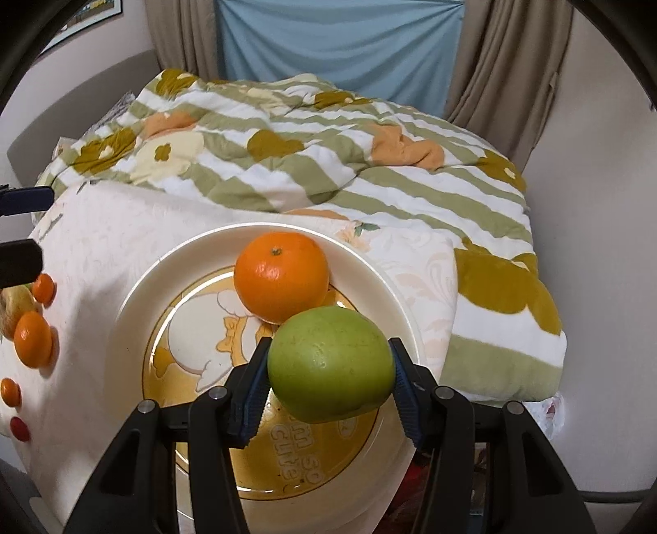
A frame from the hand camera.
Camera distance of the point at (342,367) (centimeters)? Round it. The point at (342,367) sits about 8 centimeters away.
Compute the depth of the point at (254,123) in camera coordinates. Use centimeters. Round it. Somewhere near 61 centimeters.
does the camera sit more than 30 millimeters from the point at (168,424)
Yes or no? Yes
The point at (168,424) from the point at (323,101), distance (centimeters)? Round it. Around 103 centimeters, point to point.
